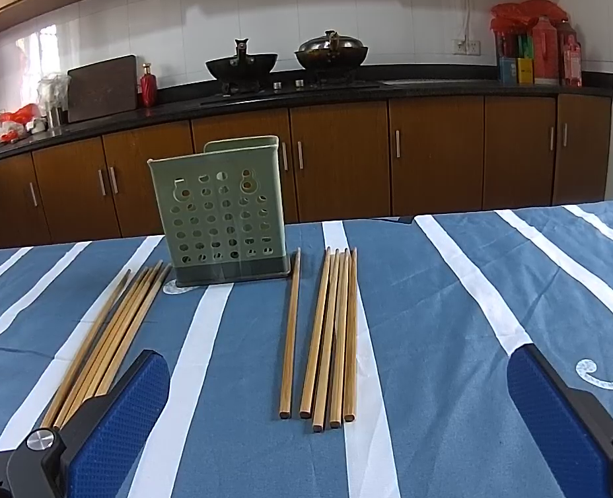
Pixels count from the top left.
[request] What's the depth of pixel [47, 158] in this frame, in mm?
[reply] The camera is 1443 millimetres from pixel [47, 158].
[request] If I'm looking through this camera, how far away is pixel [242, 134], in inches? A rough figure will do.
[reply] Pixel [242, 134] sits about 58 inches away.
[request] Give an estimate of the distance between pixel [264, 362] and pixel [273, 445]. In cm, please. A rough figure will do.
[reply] Around 8 centimetres.
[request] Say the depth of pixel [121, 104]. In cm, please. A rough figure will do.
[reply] 184 centimetres from the camera.
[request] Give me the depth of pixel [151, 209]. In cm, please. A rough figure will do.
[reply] The depth is 157 centimetres.
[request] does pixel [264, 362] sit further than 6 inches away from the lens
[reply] yes
